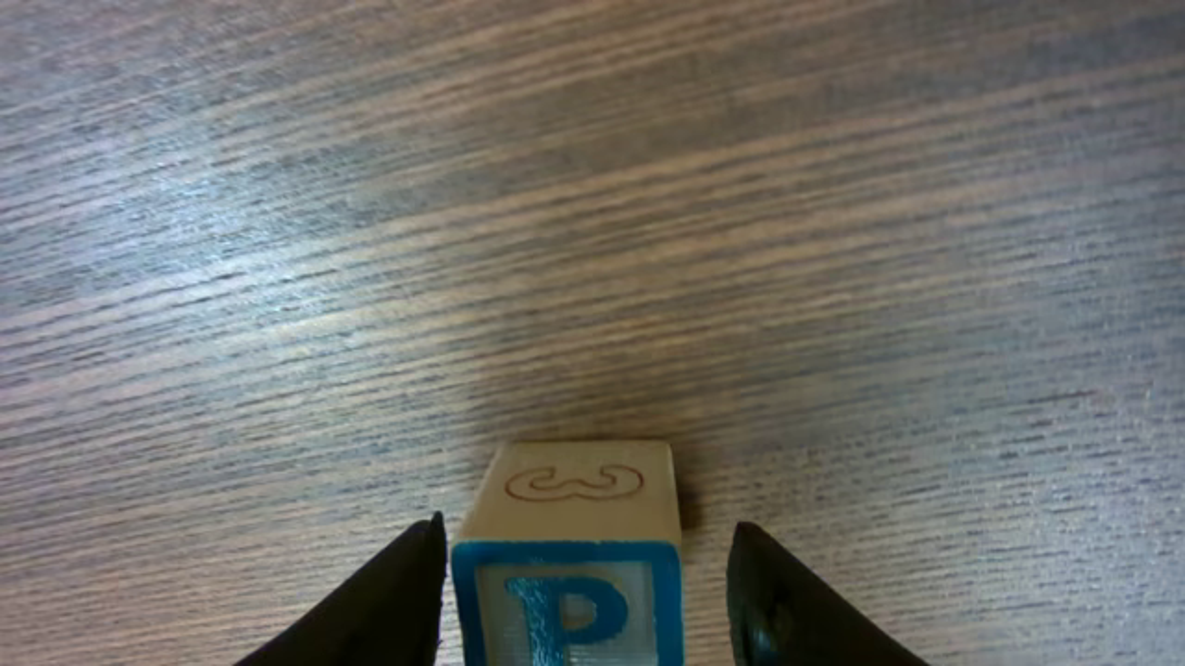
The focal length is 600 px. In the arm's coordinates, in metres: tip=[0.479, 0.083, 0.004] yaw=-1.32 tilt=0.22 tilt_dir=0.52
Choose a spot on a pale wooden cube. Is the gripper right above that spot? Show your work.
Pale wooden cube: pixel (565, 546)
Where the gripper would land: (585, 552)
Gap right in the picture ~ -0.002 m
Gap up in the picture ~ 0.013 m
Picture right, in the arm's axes = (cos(yaw), sin(yaw)) = (cos(-1.32), sin(-1.32)) = (0.248, -0.969)
Picture up, in the arm's axes = (-sin(yaw), cos(yaw)) = (0.969, 0.248)
Move = gap right * picture right + gap up * picture up = -0.002 * (0.248, -0.969) + 0.013 * (0.969, 0.248) = (0.012, 0.005) m
Target = tip + move = (0.479, 0.083) + (0.012, 0.005) = (0.491, 0.088) m
Length of the move = sqrt(0.012**2 + 0.005**2) = 0.013 m
Lined up (within 0.02 m)? 0.013 < 0.02, so yes
